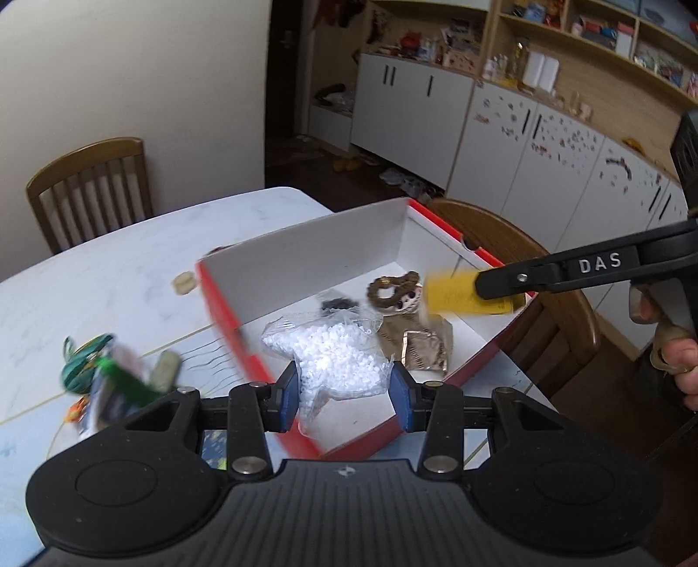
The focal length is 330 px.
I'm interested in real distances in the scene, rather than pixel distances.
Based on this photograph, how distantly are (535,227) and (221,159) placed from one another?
164.3cm

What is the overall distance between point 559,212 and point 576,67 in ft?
3.062

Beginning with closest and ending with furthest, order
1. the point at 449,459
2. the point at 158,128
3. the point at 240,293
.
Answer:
1. the point at 449,459
2. the point at 240,293
3. the point at 158,128

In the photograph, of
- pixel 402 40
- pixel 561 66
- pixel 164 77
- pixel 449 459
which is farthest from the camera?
pixel 402 40

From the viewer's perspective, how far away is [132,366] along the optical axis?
0.847 feet

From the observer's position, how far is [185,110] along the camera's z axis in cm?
94.2

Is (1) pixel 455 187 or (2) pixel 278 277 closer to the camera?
(2) pixel 278 277

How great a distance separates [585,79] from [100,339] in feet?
7.406

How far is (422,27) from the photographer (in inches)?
71.89

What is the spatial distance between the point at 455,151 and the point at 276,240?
6.151 feet

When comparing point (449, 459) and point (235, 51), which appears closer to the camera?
point (449, 459)

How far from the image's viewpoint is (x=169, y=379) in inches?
11.20

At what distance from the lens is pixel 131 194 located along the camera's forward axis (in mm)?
927

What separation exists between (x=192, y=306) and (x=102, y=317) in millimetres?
131

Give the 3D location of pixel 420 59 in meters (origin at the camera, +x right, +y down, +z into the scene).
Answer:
(0.554, -1.694, 1.934)

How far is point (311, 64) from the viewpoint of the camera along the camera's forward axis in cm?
251.2

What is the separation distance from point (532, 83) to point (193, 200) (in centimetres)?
199.2

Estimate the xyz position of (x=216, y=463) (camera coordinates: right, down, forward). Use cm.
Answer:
(-11.5, 15.7, 24.1)

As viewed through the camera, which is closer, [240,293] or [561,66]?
[240,293]

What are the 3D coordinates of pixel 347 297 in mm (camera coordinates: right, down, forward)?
(2, 12, 410)

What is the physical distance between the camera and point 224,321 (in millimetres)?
248

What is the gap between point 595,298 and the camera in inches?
55.51

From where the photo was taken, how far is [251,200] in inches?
22.46
